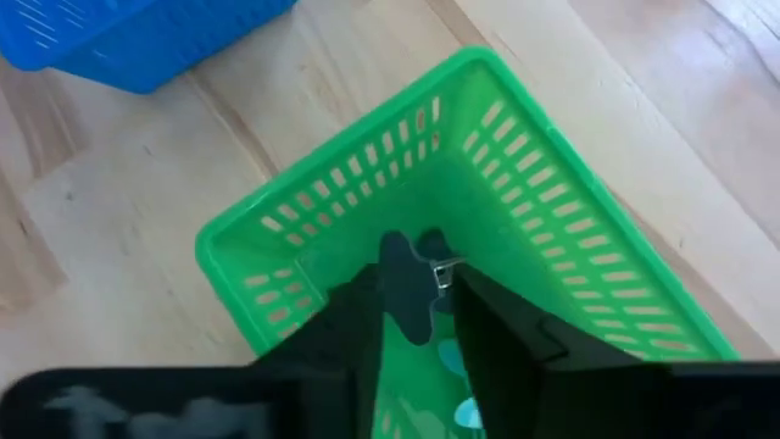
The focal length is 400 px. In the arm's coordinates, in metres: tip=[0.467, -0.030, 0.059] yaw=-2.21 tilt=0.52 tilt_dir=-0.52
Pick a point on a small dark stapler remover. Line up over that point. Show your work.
Small dark stapler remover: pixel (401, 283)
Going straight down, the gripper lands at: (425, 285)
Error right in the image ≈ -0.008 m
Error up in the image ≈ 0.000 m
Image right, in the arm's axes = (cos(yaw), sin(yaw)) = (cos(-2.21), sin(-2.21)) = (-0.597, -0.803)
Image up, in the arm's axes = (-sin(yaw), cos(yaw)) = (0.803, -0.597)
Move = error right * image right + error up * image up = -0.008 * (-0.597, -0.803) + 0.000 * (0.803, -0.597) = (0.005, 0.006) m
New position = tip + move = (0.467, -0.030) + (0.005, 0.006) = (0.472, -0.024) m
Length of the move = sqrt(0.005^2 + 0.006^2) = 0.008 m
Lined up already (within 0.02 m)? 0.008 < 0.02, so yes
